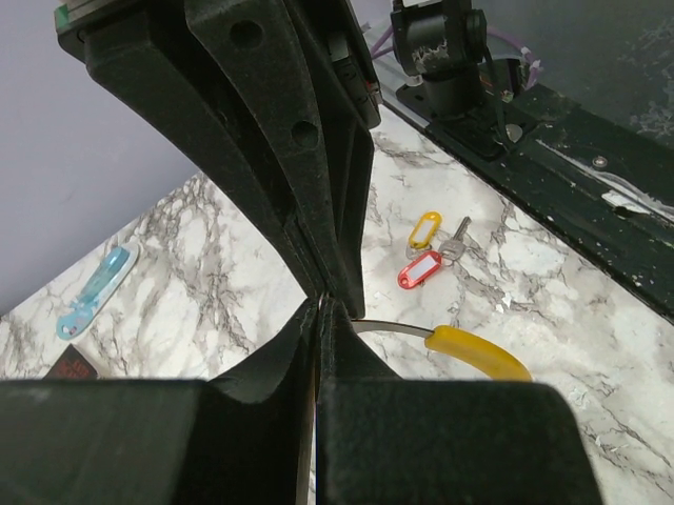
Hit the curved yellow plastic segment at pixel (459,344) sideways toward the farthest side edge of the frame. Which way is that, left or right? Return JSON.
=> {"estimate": "left"}
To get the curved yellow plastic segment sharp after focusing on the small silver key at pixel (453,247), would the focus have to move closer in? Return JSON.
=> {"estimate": "yes"}
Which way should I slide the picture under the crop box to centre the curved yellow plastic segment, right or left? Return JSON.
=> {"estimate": "left"}
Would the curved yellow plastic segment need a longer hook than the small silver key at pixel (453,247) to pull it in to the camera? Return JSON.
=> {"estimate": "no"}
